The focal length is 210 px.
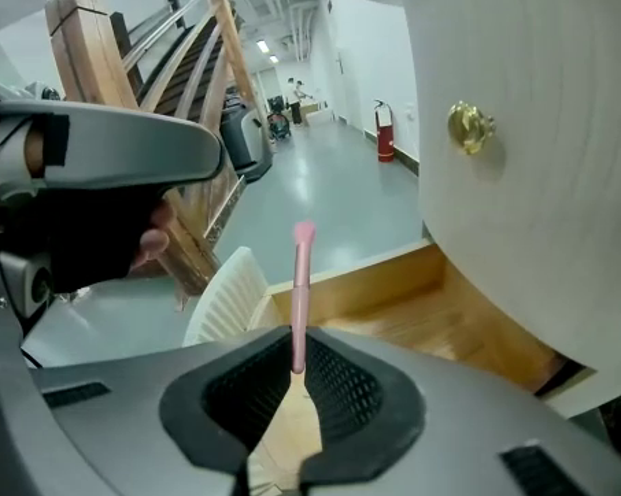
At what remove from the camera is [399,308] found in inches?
12.87

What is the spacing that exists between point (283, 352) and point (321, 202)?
52.06 inches

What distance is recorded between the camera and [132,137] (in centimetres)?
5.9

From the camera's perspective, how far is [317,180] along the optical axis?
65.12 inches

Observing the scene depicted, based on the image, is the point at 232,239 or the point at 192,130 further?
the point at 232,239

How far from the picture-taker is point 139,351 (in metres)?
0.72

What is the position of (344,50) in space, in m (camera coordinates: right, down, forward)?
(0.452, -2.457, 1.926)

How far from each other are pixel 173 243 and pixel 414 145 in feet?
4.80

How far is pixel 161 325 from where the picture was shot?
807mm

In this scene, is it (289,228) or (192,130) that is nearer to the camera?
(192,130)

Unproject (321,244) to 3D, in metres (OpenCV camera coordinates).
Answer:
(0.055, -0.017, 1.040)

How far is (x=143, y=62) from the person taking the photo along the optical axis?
1.78m

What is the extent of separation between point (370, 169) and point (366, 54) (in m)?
1.12

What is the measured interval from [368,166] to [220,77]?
1.61 m

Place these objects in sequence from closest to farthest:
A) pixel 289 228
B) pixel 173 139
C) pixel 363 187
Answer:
pixel 173 139, pixel 289 228, pixel 363 187

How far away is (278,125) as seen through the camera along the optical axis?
329.5cm

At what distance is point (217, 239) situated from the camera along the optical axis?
1.22 meters

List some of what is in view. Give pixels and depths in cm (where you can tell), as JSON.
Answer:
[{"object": "white cabinet", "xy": [579, 130]}, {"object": "thin pink makeup stick", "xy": [302, 285], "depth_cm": 12.2}]
